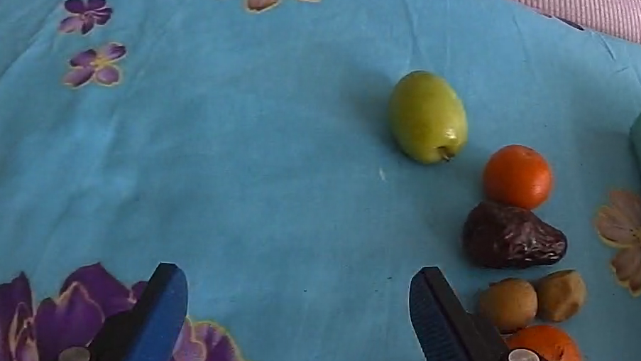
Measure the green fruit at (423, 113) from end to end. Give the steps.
Actual size: about 4.7 cm
Edges: (401, 79), (452, 157)
Size in pixels = sqrt((452 - 401)^2 + (157 - 79)^2) = 93 px
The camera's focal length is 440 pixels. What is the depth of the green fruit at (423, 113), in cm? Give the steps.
Depth = focal length * actual size / size in pixels = 440 * 4.7 / 93 = 22.2 cm
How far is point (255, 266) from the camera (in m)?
0.18
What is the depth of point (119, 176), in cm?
20.3
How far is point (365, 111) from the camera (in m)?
0.24
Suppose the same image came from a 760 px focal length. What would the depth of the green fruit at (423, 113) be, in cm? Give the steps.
Depth = focal length * actual size / size in pixels = 760 * 4.7 / 93 = 38.4 cm
